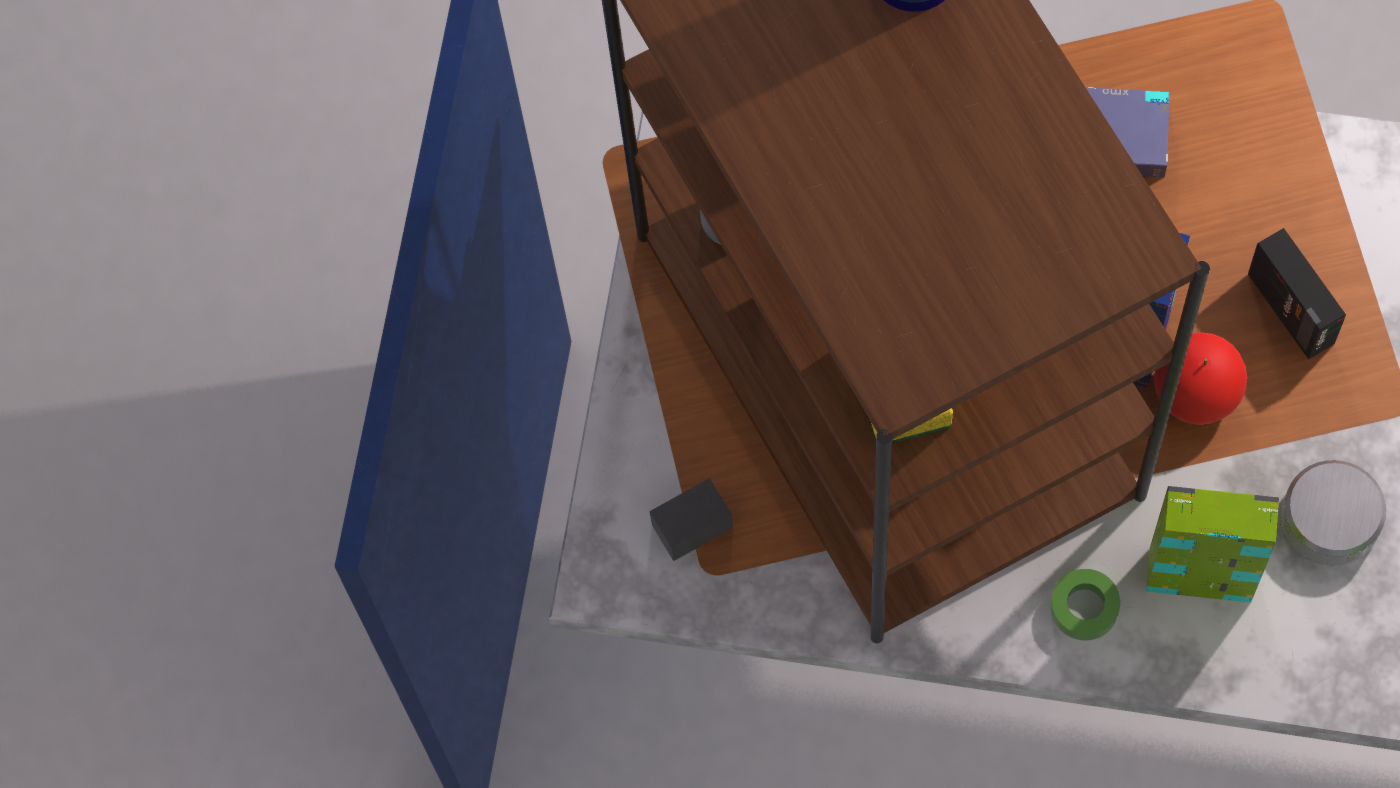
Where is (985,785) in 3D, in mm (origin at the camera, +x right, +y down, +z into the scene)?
(316, 433, 3718)

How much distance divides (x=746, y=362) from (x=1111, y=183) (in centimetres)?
58.1

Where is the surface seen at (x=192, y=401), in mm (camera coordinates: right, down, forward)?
(-590, 9, 3907)

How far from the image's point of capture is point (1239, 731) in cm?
372.7

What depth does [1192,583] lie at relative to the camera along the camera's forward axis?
2.811m

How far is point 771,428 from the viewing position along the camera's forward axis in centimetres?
289.4

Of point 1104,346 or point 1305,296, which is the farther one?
point 1305,296

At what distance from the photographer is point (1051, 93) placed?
243.3 cm

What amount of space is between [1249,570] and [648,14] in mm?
708

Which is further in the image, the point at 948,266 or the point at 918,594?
the point at 918,594

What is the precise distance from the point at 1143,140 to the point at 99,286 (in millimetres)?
1488

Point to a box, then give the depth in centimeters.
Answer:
(1296, 293), 285.6 centimeters

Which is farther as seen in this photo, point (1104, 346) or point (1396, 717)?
point (1396, 717)

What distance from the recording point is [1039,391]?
8.323 feet

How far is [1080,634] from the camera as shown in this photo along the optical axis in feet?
9.259

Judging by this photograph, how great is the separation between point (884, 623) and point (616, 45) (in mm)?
564

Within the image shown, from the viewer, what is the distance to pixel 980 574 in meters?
2.843

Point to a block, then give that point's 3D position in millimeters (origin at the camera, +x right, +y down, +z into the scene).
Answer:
(691, 519), at (-7, 106, 2845)

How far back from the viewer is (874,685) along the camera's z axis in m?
3.761
